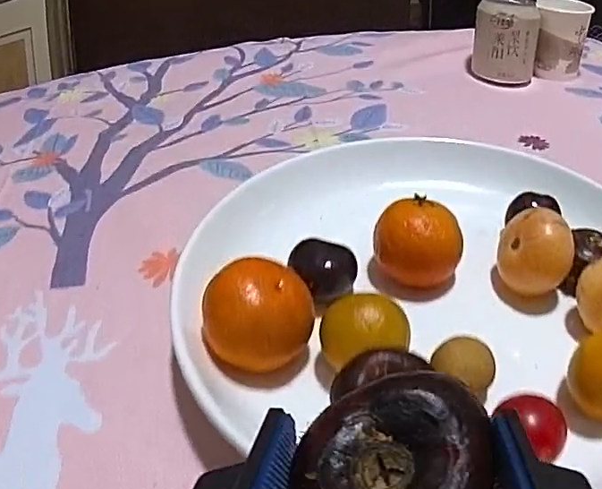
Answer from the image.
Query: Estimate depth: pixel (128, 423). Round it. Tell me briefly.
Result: That's 9 inches.
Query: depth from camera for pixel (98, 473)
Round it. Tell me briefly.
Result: Maybe 8 inches.
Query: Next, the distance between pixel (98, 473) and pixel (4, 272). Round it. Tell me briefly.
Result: Around 7 inches, point to point.
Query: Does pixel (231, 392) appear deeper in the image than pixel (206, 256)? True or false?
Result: False.
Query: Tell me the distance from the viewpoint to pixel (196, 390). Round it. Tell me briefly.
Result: Close to 8 inches.
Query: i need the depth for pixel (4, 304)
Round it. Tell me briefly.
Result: Roughly 11 inches.
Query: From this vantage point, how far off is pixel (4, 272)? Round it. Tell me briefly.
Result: Approximately 12 inches.
